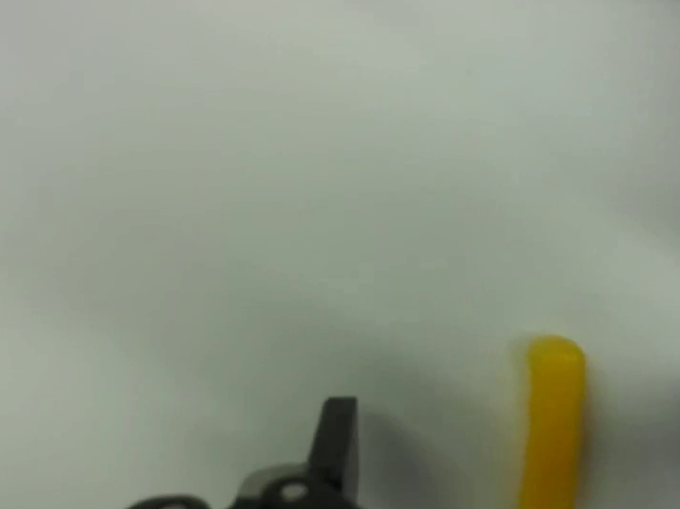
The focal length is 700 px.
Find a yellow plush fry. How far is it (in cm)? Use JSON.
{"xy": [554, 354], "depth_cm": 16.2}
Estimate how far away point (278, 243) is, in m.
0.164
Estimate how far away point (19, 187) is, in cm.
16.1
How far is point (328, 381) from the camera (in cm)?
17.1
